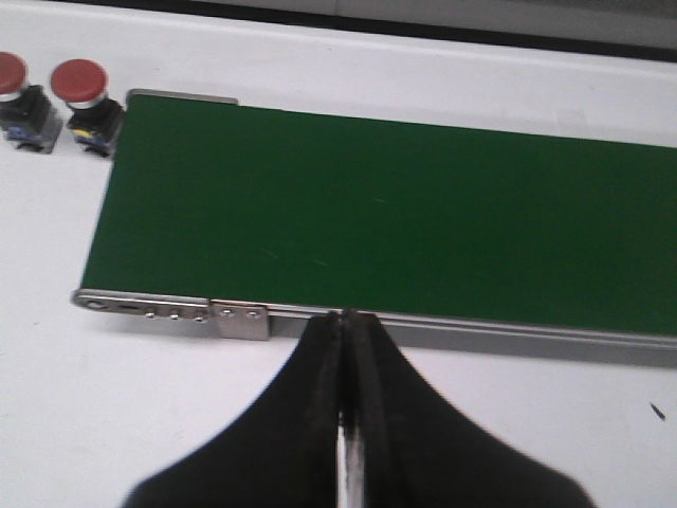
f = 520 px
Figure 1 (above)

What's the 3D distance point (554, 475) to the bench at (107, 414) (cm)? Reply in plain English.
Point (554, 475) and the bench at (107, 414) are 34.2 centimetres apart.
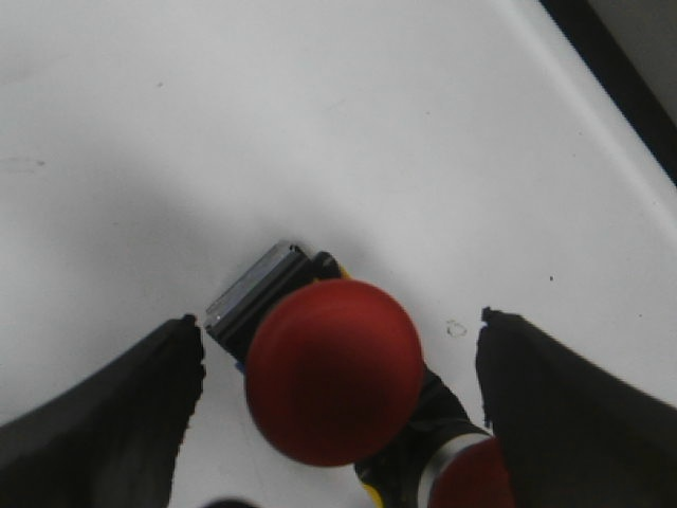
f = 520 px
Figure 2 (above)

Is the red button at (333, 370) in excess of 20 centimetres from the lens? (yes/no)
no
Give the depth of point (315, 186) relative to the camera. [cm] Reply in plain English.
Point (315, 186) sits 18.2 centimetres from the camera.
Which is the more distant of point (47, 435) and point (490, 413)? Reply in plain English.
From the camera's viewpoint, the farther of point (47, 435) and point (490, 413) is point (490, 413).
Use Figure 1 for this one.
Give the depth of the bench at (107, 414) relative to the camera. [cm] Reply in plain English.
The z-distance from the camera to the bench at (107, 414) is 33.9 centimetres.
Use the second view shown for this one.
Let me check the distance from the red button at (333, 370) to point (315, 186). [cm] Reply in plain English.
The actual distance between the red button at (333, 370) and point (315, 186) is close to 8.8 centimetres.
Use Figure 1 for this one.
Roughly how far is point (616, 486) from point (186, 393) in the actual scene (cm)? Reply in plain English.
Measured in 3D, the distance from point (616, 486) to point (186, 393) is 29.6 centimetres.
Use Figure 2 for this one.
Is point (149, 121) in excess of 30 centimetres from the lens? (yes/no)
no
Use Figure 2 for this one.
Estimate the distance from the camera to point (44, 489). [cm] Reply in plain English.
The distance from the camera to point (44, 489) is 6.4 centimetres.
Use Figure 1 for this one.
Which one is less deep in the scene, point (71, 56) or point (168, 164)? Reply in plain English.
Of point (71, 56) and point (168, 164), the camera is closer to point (168, 164).
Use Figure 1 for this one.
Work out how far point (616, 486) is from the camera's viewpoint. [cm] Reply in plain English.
The scene depth at point (616, 486) is 35.1 centimetres.
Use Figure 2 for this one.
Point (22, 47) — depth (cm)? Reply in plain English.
The camera sees point (22, 47) at a depth of 15.2 centimetres.
